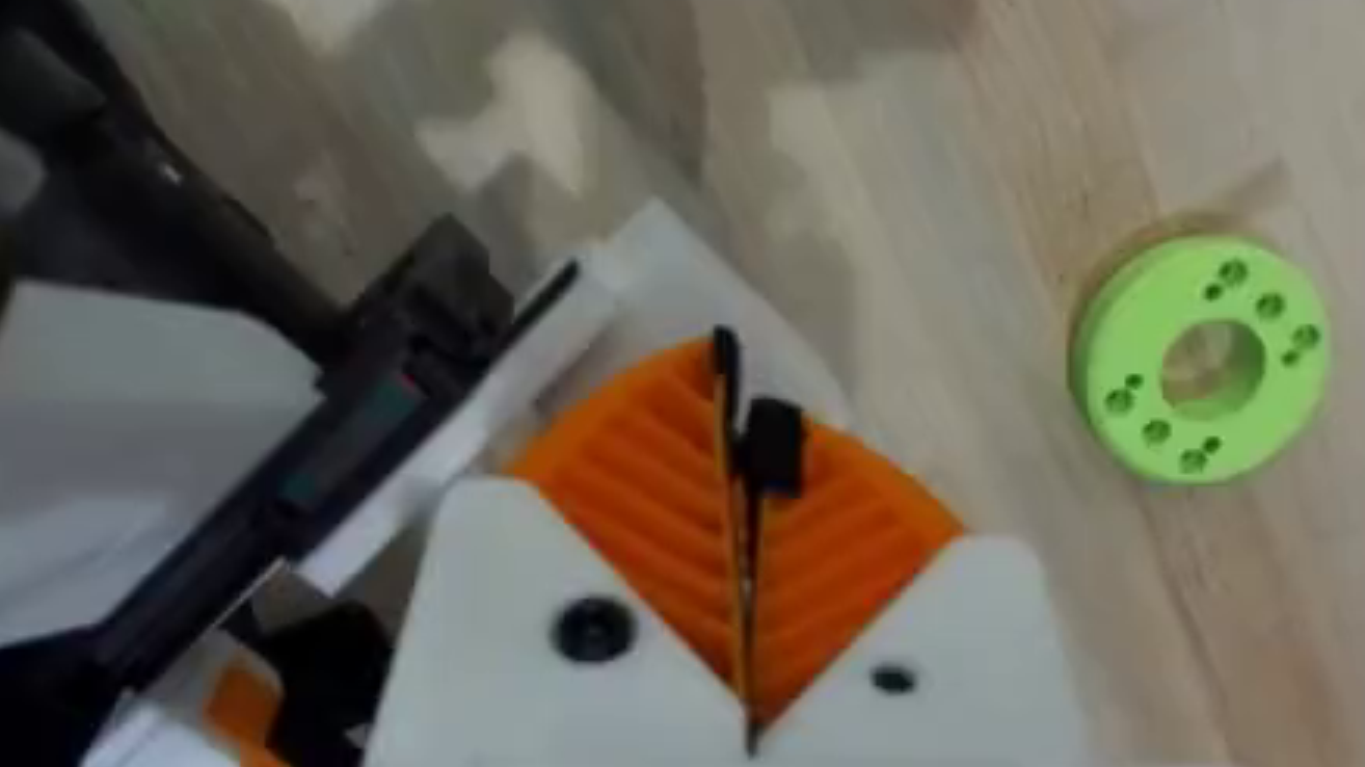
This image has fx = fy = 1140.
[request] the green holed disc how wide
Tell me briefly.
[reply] It's about 3.4in across.
